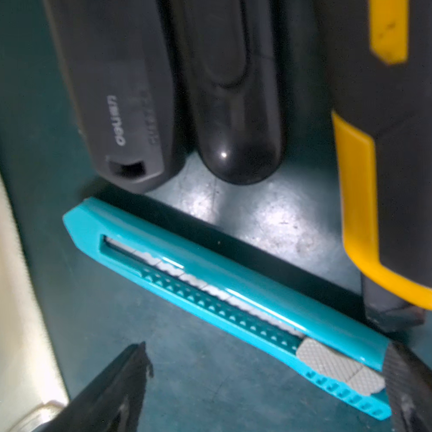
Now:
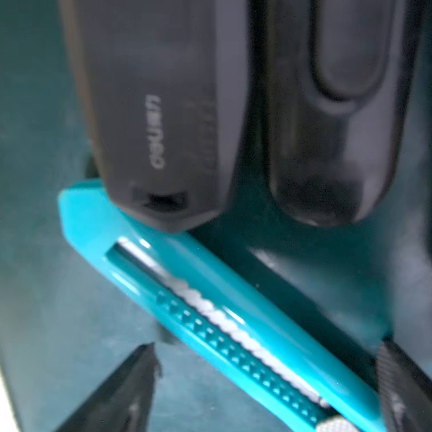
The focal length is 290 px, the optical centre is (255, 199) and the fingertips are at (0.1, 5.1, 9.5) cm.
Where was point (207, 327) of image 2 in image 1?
[185, 288]
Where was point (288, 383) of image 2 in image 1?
[265, 322]
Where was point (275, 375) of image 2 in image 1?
[251, 316]
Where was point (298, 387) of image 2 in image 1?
[276, 324]
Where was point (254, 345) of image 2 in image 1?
[226, 295]
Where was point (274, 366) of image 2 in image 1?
[249, 309]
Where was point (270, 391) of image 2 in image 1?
[248, 330]
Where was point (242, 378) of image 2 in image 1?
[223, 323]
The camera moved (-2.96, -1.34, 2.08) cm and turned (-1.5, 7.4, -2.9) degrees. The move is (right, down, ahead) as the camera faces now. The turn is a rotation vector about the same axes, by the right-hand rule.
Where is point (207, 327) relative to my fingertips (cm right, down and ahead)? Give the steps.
Match in image 1: (185, 288)
Lens distortion: small
Without the rotation = (185, 288) rotated by (1.5, -7.4, 2.9) degrees = (140, 279)
Disparity in x = 140 - 207 = -67 px
Pixels from centre = 140 - 255 = -115 px
Depth = (focal length × move right - pixels from centre × move ahead) / disparity = (290 × (-2.96) - (-115) × 2.08) / (-67) = (-858.4 - (-239.2)) / (-67) = -619.2 / (-67) = 9.2 cm
Right of the camera ≈ -1.6 cm
Down from the camera ≈ 3.8 cm
From the fingertips = (right, down, depth) - fingertips = (-1.6, 3.8, 9.2) - (0.1, 5.1, 9.5) = (-1.7, -1.3, -0.3) cm
If I closed now, would that point be between the fingertips? maybe
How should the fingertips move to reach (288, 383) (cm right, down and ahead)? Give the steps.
Match in image 1: (265, 322)
Lens distortion: small
Without the rotation = (265, 322) rotated by (1.5, -7.4, 2.9) degrees = (222, 313)
Disparity in y = 313 - 383 = -70 px
Pixels from centre = 313 - 199 = 114 px
Depth = (focal length × move down - pixels from centre × move ahead) / disparity = (290 × (-1.34) - 114 × 2.08) / (-70) = (-388.6 - 237.12) / (-70) = -625.72 / (-70) = 8.9 cm
Right of the camera ≈ 1.0 cm
Down from the camera ≈ 5.3 cm
From the fingertips = (right, down, depth) - fingertips = (1.0, 5.3, 8.9) - (0.1, 5.1, 9.5) = (0.9, 0.2, -0.6) cm
If I closed now, would that point be between the fingertips? yes
